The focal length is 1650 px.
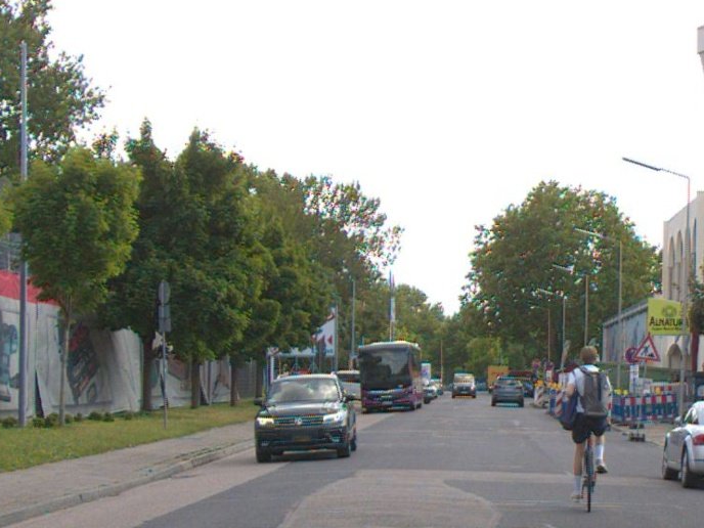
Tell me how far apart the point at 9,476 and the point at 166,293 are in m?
17.9

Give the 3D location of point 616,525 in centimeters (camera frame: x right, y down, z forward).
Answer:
(277, 261, 1706)

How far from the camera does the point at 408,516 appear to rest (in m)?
17.5

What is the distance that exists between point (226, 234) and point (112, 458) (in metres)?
23.2

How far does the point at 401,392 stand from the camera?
79.6 meters

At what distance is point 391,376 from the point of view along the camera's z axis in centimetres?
7974

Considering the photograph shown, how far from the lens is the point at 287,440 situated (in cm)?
3295

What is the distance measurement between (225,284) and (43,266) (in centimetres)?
1198

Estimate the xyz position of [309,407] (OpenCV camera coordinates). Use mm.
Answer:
(-826, 2701, 32678)

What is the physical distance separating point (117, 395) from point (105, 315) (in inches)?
211

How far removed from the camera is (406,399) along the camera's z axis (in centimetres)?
7944

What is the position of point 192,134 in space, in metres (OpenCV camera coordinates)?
(-5.04, -3.93, 54.09)

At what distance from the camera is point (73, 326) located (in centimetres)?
5340

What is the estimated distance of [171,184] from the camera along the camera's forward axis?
53618 millimetres

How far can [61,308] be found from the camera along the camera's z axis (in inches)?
1703

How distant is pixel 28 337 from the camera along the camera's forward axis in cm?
4536
